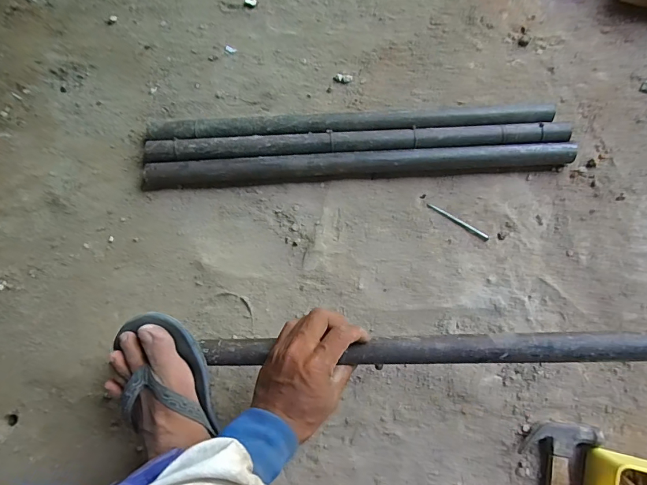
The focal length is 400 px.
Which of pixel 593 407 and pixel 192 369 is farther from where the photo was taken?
pixel 593 407

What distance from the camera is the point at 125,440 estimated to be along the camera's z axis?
510 mm

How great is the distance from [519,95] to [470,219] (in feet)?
0.70

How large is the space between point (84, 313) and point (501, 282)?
0.57 metres

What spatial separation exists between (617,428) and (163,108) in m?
0.76

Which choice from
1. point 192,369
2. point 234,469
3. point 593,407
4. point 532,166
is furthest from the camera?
point 532,166

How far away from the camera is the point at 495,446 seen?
502 millimetres

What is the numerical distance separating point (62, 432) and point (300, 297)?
353mm

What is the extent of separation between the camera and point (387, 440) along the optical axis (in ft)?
1.66

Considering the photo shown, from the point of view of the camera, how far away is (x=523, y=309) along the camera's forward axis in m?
0.54

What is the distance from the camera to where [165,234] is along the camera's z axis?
0.56 meters

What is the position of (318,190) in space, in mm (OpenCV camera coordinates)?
(-8, -75, 579)

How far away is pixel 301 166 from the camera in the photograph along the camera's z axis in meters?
0.56

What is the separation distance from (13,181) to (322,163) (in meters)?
0.44

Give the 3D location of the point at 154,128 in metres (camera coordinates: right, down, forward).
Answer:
(-0.238, -0.160, 0.564)

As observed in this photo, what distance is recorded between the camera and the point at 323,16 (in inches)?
25.33

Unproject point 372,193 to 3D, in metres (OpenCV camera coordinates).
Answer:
(0.070, -0.071, 0.578)

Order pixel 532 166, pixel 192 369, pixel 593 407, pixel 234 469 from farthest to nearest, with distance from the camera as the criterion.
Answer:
pixel 532 166 → pixel 593 407 → pixel 192 369 → pixel 234 469

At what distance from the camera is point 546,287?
54.8 centimetres

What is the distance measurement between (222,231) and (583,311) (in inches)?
19.88

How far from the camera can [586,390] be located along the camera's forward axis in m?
0.52

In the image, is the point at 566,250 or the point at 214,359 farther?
the point at 566,250
